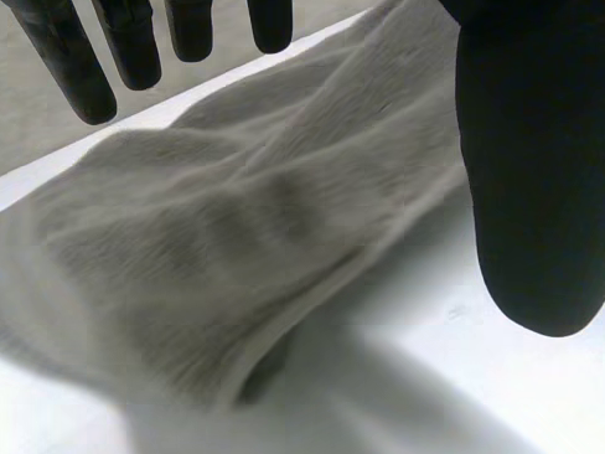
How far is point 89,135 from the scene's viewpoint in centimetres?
64.3

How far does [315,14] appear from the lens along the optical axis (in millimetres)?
761

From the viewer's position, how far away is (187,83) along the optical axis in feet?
2.275

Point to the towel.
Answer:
(211, 237)

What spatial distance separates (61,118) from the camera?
24.63 inches
